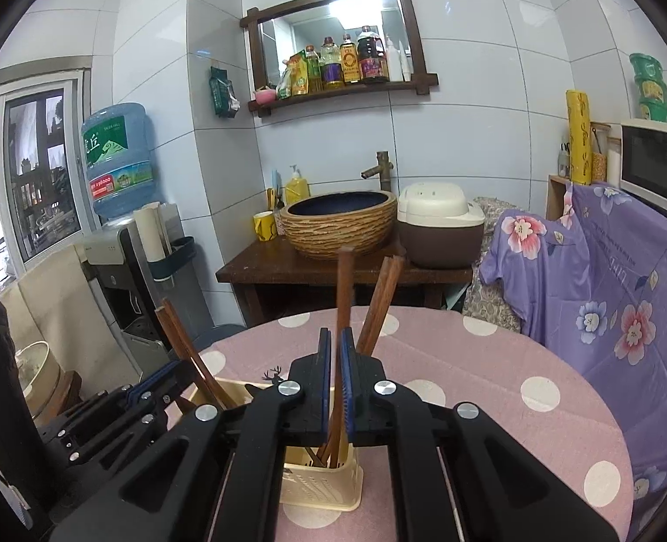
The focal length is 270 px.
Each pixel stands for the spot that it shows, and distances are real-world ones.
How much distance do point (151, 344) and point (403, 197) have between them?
3.177 ft

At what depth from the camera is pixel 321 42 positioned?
809 mm

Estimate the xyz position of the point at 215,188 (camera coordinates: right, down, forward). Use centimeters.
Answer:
(-41.2, -28.6, 83.2)

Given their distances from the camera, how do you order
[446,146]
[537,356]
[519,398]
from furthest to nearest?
[446,146], [537,356], [519,398]

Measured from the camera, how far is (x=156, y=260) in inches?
26.91

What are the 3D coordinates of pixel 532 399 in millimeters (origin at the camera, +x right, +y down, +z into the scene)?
(282, 184, 267)

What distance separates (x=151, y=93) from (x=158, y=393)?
1.054 m

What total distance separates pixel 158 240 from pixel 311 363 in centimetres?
77.7

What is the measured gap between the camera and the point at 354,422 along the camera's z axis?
0.069 metres

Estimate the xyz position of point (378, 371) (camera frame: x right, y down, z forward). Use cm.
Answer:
(1.7, 3.7, 9.3)

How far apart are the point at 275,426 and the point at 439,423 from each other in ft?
0.162

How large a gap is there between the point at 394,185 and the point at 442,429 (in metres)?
1.062

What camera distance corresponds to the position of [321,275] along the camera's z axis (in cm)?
73.8

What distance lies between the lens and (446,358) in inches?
15.20

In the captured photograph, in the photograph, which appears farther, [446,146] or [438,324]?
[446,146]

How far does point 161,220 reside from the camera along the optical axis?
67.2cm

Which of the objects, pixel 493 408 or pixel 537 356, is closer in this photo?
pixel 493 408

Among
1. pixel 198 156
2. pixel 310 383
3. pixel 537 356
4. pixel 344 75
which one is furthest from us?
pixel 344 75

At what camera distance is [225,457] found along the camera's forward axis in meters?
0.062

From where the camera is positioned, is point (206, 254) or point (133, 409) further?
point (206, 254)

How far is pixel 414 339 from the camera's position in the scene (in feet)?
1.458

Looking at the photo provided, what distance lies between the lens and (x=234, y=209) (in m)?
0.942

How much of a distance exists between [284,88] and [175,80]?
0.426m
